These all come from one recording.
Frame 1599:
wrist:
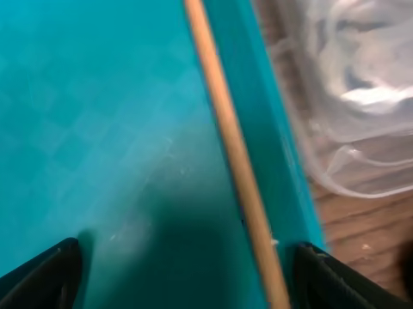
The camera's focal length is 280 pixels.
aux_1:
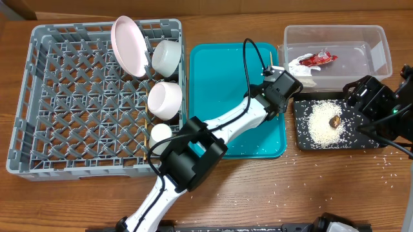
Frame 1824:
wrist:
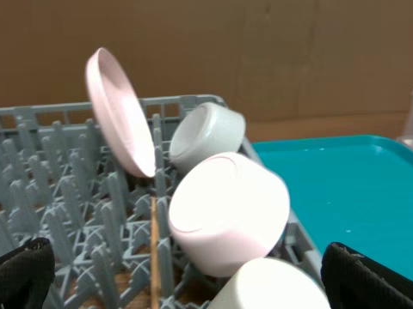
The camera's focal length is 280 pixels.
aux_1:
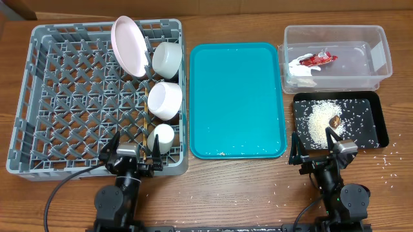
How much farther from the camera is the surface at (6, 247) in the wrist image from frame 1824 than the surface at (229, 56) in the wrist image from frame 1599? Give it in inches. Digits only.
5.7
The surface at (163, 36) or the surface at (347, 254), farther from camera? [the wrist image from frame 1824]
surface at (163, 36)
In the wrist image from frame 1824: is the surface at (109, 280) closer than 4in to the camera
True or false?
false
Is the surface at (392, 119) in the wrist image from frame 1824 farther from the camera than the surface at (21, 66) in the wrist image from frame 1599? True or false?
true
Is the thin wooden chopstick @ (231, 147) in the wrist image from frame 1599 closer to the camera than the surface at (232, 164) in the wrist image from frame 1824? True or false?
true
